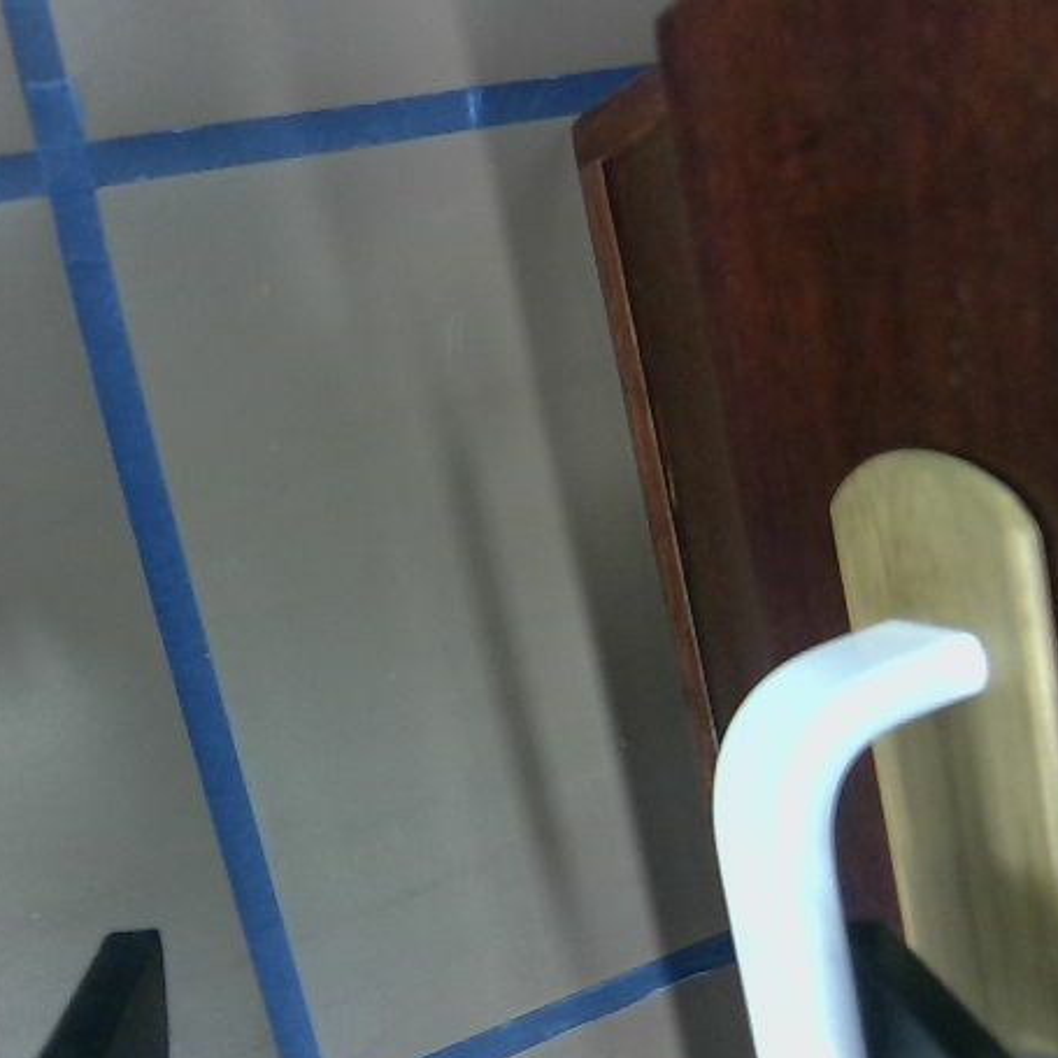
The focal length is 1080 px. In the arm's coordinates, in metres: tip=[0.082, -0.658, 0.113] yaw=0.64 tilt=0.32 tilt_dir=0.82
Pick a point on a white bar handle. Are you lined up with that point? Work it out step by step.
White bar handle: pixel (789, 861)
Where the gripper would land: (312, 772)
Gap right in the picture ≈ 0.026 m
Gap up in the picture ≈ 0.021 m (measured in the arm's xy plane; from this camera angle, the point appears below the landing spot)
Picture right, in the arm's axes = (cos(yaw), sin(yaw)) = (cos(0.64), sin(0.64)) = (0.802, 0.597)
Picture up, in the arm's axes = (-sin(yaw), cos(yaw)) = (-0.597, 0.802)
Move = gap right × picture right + gap up × picture up = 0.026 × (0.802, 0.597) + 0.021 × (-0.597, 0.802) = (0.008, 0.032) m
New position = tip + move = (0.082, -0.658) + (0.008, 0.032) = (0.090, -0.626) m
Length of the move = √(0.008² + 0.032²) = 0.033 m
Lined up (within 0.02 m)? 0.033 ≥ 0.02, so no
